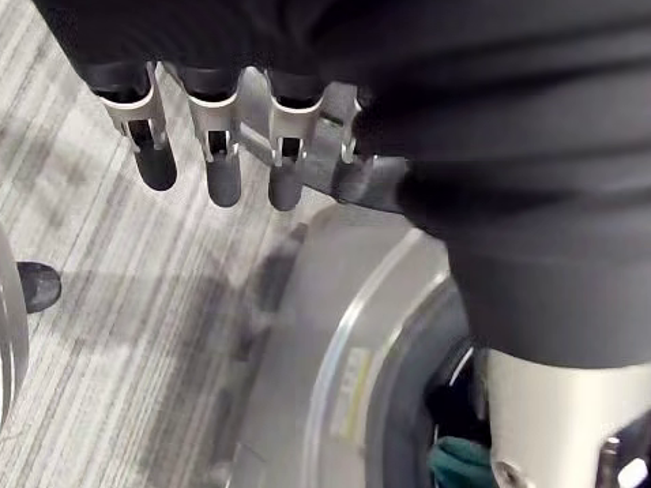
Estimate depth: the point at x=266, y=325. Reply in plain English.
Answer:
About 64.0 cm from the camera.
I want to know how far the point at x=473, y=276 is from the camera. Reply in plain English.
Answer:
7.1 cm or so.
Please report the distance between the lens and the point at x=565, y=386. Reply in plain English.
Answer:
Somewhere near 9.2 cm.
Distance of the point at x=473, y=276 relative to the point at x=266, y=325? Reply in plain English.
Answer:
Just about 59.4 cm.
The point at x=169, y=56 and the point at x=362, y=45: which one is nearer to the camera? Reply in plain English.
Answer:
Looks like the point at x=362, y=45.
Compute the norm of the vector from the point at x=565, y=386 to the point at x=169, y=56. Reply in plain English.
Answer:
Best guess: 10.8 cm.
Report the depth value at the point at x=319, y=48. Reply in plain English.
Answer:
6.3 cm, roughly.
